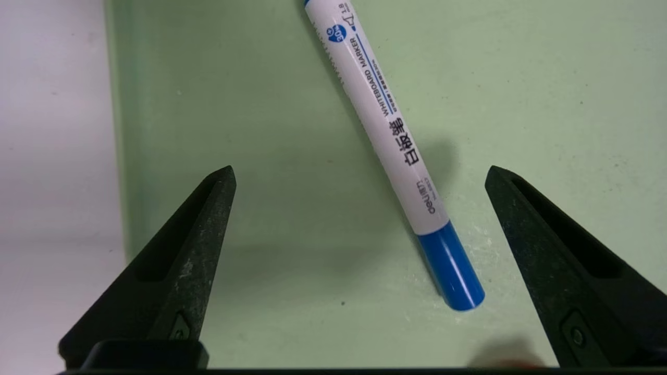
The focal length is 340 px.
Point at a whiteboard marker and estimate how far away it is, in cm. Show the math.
Position in the image: (420, 198)
Opposite edges: (379, 158), (413, 142)
Span in pixels = sqrt((413 - 379)**2 + (158 - 142)**2) = 38 px
True span ~ 1.5 cm
Depth = focal length * true span / span in pixels = 340 * 1.5 / 38 = 13.4 cm
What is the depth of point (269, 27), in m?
0.14
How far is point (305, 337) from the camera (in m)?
0.16
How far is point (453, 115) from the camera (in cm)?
14.6
